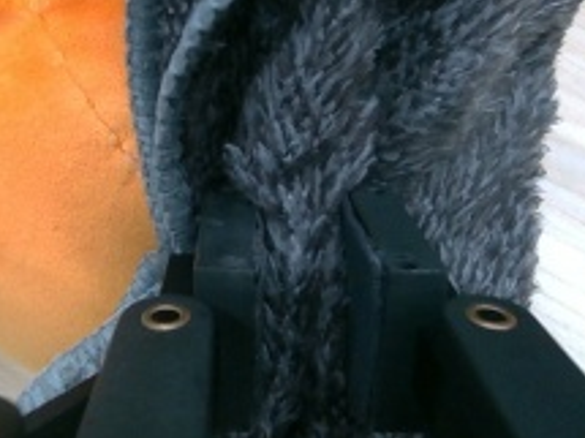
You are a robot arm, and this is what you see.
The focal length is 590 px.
The spot at (246, 170) further away than the spot at (553, 153)?
A. No B. Yes
A. No
Which one's further back, the spot at (450, 126) or the spot at (42, 423)?
A. the spot at (450, 126) B. the spot at (42, 423)
A. the spot at (450, 126)
How far from the spot at (246, 170) is the spot at (450, 126), in metres?
0.03 m
Looking at this photo, what's the depth of the spot at (281, 199)?
A. 0.16 m B. 0.08 m C. 0.04 m D. 0.02 m
B. 0.08 m
